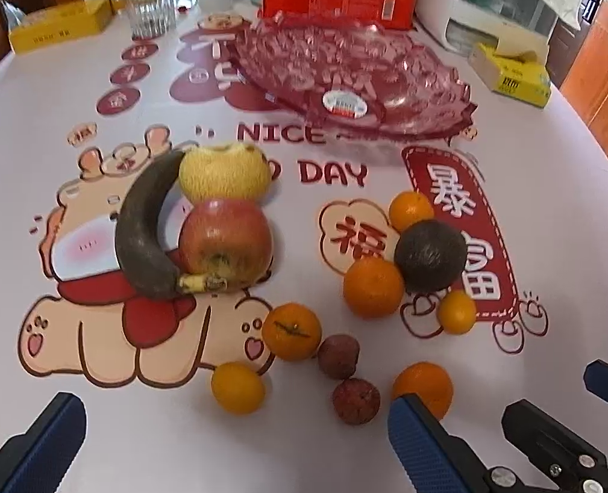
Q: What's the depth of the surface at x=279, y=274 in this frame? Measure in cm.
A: 29 cm
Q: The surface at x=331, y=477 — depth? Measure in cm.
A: 21 cm
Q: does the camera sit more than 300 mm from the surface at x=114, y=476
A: No
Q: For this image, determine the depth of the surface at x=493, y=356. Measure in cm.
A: 28 cm
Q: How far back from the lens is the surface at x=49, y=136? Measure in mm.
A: 345 mm
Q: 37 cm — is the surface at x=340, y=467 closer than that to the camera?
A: Yes
